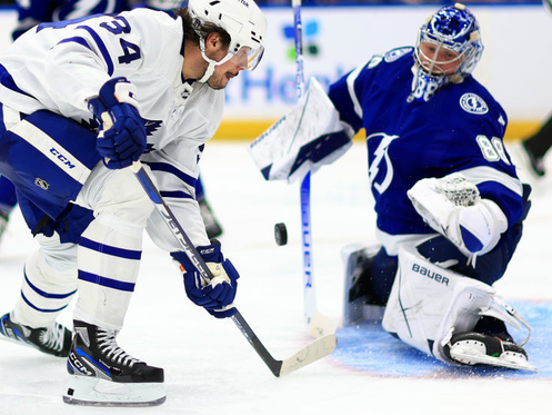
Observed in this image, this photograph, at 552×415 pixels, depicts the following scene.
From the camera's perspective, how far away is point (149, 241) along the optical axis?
859cm

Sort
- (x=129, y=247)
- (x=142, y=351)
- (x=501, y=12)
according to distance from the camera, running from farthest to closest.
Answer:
(x=501, y=12), (x=142, y=351), (x=129, y=247)

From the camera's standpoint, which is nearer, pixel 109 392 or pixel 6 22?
pixel 109 392

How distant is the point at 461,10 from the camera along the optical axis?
545 centimetres

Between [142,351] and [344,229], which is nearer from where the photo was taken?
[142,351]

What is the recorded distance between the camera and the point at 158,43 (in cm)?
459

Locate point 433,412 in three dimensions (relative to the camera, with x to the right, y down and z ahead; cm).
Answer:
(33, 43, 440)

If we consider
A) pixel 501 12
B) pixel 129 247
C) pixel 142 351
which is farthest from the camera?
pixel 501 12

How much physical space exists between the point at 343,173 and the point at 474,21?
6789mm

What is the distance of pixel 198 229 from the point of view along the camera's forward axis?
4820 millimetres

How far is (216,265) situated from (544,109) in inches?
396

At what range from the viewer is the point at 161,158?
4.88 metres

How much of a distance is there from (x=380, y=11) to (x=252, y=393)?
33.1 ft

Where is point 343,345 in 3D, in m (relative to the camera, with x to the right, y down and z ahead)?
(0.18, 0.36, 5.47)

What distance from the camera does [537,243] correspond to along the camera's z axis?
27.3ft

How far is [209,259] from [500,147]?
1.01m

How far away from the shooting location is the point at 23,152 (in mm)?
4555

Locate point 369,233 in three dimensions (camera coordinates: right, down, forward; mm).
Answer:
(392, 107, 8761)

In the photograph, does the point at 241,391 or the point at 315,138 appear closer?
the point at 241,391

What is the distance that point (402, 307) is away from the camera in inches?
208

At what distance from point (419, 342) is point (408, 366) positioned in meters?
0.13

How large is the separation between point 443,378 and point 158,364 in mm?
741

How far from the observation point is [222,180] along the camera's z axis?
1157 cm
